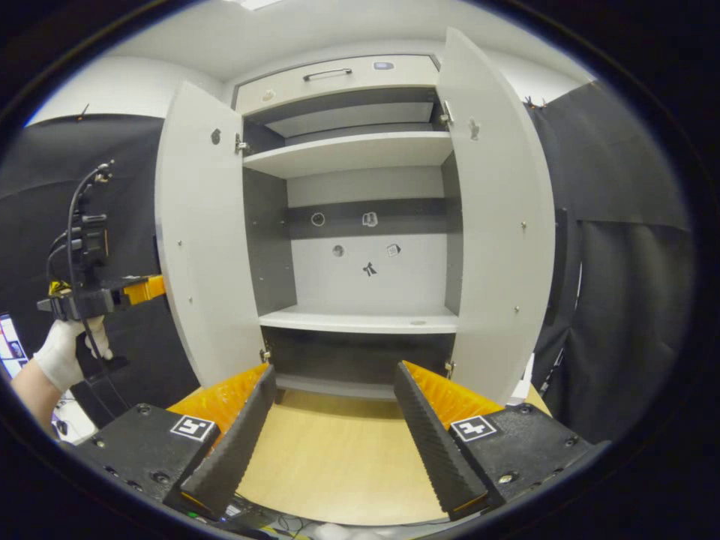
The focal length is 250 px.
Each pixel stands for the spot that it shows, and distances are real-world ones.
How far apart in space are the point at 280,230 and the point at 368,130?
47.2 cm

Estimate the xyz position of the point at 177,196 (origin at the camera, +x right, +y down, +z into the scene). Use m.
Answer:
(-0.304, -0.147, 0.305)

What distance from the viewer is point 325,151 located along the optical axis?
1.535 feet

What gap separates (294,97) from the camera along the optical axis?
410 mm

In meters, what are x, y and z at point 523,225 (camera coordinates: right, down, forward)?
(0.169, -0.052, 0.204)

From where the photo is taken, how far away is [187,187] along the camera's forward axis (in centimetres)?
32.7

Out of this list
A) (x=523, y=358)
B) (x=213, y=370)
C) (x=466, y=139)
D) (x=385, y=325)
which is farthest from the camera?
(x=385, y=325)

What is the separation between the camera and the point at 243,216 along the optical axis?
522 millimetres

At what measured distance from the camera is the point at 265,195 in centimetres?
62.9

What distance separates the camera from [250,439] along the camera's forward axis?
0.076 m

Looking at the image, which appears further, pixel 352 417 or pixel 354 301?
pixel 354 301

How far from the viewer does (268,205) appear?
0.645 meters

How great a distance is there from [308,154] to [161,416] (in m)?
0.556

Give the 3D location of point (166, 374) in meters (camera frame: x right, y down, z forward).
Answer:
(-0.946, 0.594, 0.799)

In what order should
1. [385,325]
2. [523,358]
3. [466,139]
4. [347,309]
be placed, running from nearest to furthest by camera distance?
[523,358] < [466,139] < [385,325] < [347,309]

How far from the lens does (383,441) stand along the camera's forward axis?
53.7cm

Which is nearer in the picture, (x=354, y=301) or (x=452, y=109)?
(x=452, y=109)

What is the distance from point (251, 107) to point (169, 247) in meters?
0.446

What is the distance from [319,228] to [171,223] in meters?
0.535

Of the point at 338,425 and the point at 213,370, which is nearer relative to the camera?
the point at 213,370

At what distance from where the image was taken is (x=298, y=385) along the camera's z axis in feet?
2.161

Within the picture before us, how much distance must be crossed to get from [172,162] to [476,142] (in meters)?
0.483

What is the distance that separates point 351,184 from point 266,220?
0.302 meters
